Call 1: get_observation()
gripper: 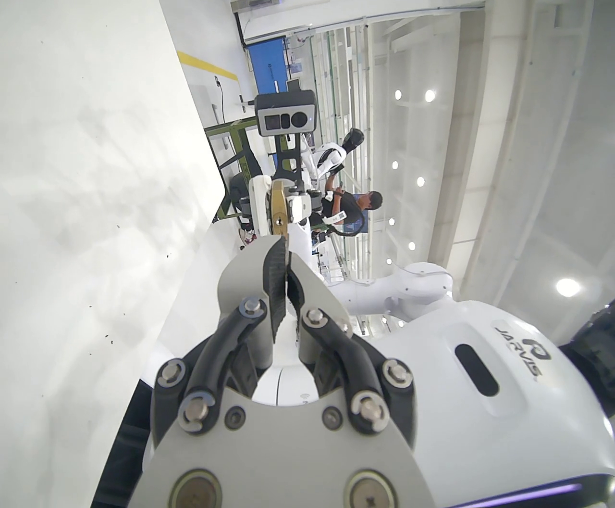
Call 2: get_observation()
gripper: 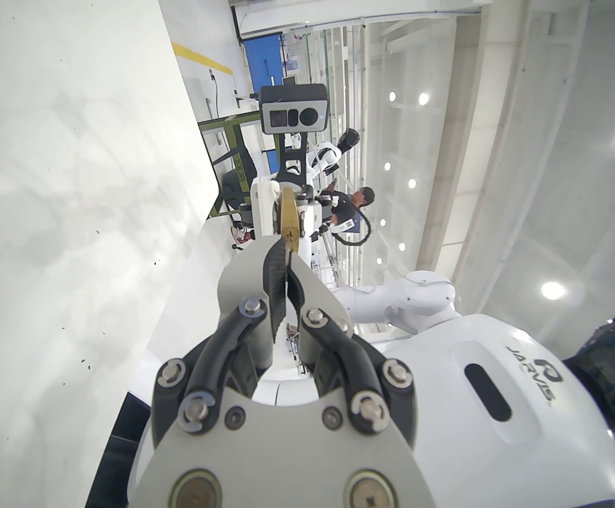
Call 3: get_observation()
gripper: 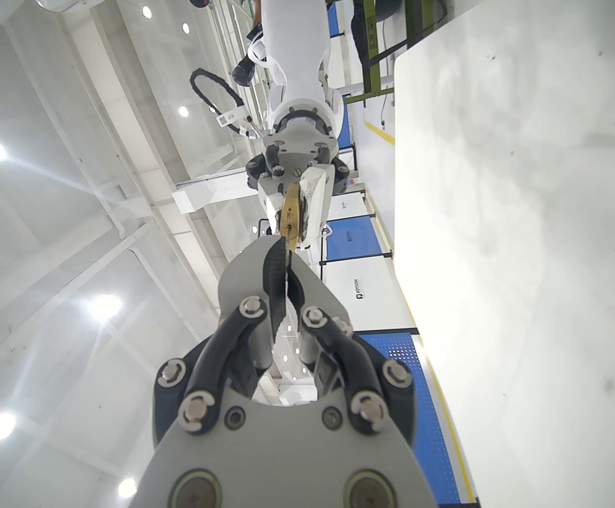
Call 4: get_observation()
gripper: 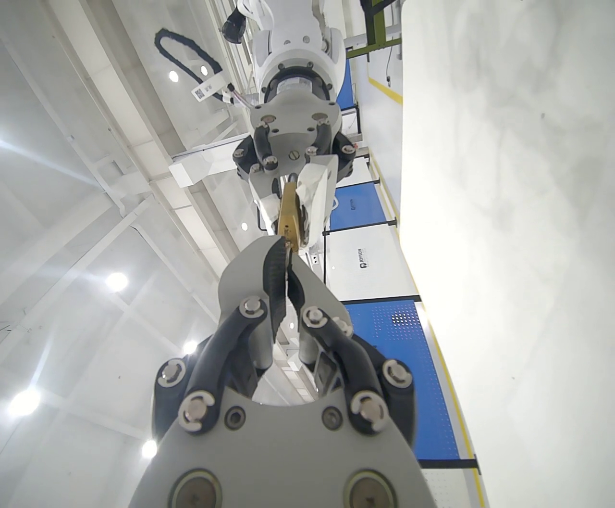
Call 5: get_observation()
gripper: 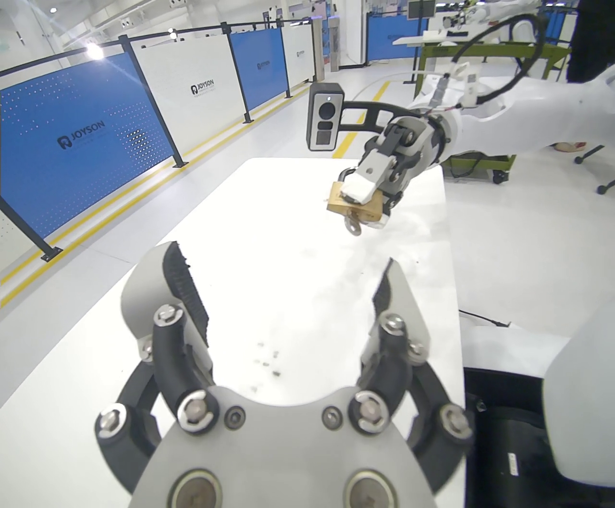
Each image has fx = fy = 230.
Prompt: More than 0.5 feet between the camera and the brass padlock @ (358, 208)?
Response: yes

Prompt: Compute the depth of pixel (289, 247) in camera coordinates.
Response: Around 1.5 feet.

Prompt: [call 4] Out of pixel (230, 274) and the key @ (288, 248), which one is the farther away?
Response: That would be the key @ (288, 248).

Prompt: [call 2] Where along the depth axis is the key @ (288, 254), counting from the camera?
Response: 0.4 feet or so.

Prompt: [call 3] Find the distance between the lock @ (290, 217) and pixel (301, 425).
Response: Looks like 0.4 feet.

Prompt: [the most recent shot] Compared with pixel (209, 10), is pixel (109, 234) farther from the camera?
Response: no

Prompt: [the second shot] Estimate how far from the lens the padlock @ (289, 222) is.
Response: It's roughly 0.5 feet from the lens.

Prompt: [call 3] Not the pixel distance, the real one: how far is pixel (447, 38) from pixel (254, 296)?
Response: Around 1.3 feet.

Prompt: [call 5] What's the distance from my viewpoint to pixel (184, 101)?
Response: It's about 7.6 feet away.

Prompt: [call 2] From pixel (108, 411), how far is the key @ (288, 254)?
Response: Looks like 0.8 feet.

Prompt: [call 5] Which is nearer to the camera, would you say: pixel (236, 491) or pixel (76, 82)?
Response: Pixel (236, 491) is nearer the lens.

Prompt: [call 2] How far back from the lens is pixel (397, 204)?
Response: Roughly 16.7 feet from the viewpoint.

